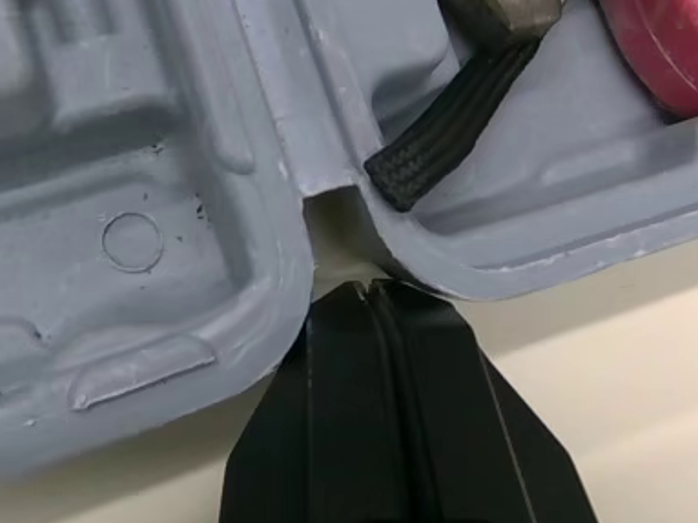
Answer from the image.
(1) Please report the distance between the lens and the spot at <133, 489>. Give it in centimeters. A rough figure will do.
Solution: 9 cm
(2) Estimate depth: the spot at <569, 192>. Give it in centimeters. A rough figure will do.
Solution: 10 cm
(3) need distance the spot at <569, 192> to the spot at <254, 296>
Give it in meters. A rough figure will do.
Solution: 0.05 m
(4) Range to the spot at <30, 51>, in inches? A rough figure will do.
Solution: 3 in
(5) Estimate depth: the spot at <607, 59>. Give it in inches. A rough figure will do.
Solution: 4 in
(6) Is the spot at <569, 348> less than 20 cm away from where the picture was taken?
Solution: Yes
